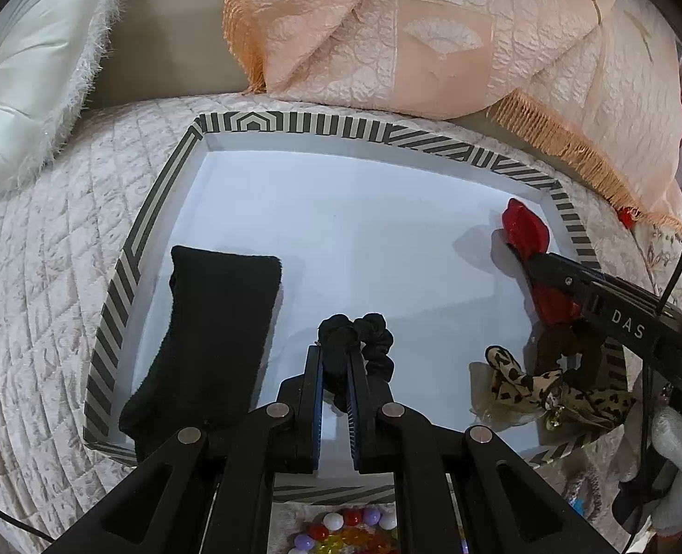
How much distance separates the camera from the brown scrunchie at <563, 351> in meters? Answer in JSON.
Answer:
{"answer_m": 0.138}
Estimate the camera's range to the leopard-print bow at <531, 388>. Use meters. Answer in JSON.
Answer:
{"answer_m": 0.106}
Point <176, 425> is how far from the black fabric pouch at <215, 319> in meters? Answer in JSON.
Answer:
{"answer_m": 0.046}
What distance is there between the red bow at <526, 226> and the brown scrunchie at <563, 351> in meters? Answer in JSON.
Answer:
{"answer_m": 0.092}
How much farther from the viewer is the red bow at <526, 226> than the black scrunchie at <375, 342> in meters? Answer in JSON.
Answer:
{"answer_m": 0.045}
how far between the leopard-print bow at <531, 388> and the black scrunchie at <375, 342>
Use meters. Answer in JSON.
Answer:
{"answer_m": 0.081}
Can you tell if point <503, 71> is closer to the camera than point <324, 466>? Answer in JSON.
Answer:
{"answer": false}
